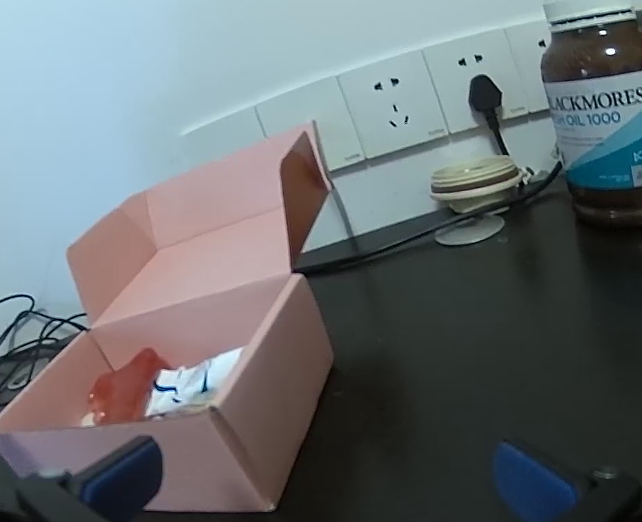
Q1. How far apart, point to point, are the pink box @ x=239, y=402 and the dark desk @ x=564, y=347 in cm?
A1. 15.5

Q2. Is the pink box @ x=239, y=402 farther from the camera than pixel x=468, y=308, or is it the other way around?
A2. pixel x=468, y=308

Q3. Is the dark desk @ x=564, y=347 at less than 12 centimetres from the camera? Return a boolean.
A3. False

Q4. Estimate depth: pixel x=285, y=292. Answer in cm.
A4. 25.5

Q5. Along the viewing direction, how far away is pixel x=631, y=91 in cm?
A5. 26.9

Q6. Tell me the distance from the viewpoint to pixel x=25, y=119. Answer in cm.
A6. 51.6

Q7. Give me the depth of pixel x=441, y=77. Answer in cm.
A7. 46.0

